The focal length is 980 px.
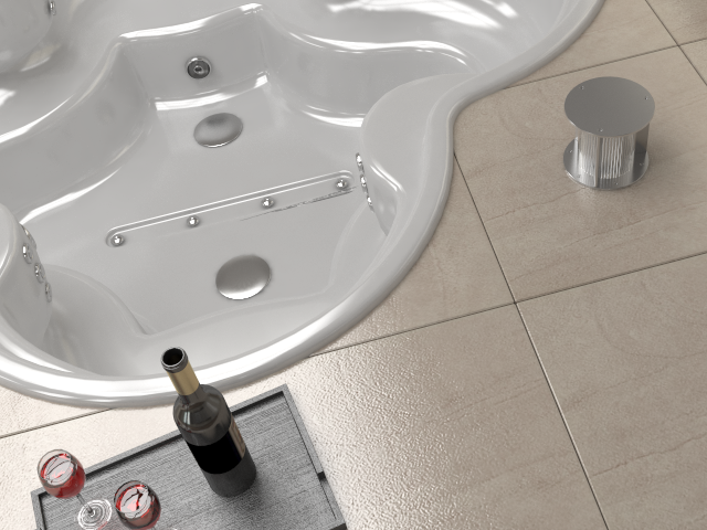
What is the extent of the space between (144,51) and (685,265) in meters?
1.86

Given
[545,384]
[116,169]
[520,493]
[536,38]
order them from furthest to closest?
1. [116,169]
2. [536,38]
3. [545,384]
4. [520,493]

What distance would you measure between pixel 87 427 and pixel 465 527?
1.98 feet

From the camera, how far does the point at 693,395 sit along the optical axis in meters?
1.42

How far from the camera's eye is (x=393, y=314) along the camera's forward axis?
5.21ft

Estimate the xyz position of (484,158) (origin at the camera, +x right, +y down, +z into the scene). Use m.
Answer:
(0.24, -0.20, 1.78)

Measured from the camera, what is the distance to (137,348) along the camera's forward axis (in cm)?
212

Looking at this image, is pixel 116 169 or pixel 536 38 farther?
pixel 116 169

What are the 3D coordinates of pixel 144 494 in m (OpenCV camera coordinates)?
(-0.27, 0.30, 1.29)

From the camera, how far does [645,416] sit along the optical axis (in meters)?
1.41

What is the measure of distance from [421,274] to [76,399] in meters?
0.58

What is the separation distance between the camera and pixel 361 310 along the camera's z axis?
5.19 ft

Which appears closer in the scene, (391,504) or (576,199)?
(391,504)

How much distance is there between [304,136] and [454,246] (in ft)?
4.14

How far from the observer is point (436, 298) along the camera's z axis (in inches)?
62.8

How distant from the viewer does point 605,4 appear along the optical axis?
2.01 m

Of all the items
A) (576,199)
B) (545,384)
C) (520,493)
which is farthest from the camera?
(576,199)

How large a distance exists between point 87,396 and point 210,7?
1.65 metres

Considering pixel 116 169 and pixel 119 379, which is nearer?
pixel 119 379

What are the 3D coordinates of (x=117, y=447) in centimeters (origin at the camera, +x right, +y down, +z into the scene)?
(-36, 28, 151)

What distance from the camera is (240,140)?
2.86 meters

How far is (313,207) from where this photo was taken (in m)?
2.65

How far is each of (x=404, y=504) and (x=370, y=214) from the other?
996mm
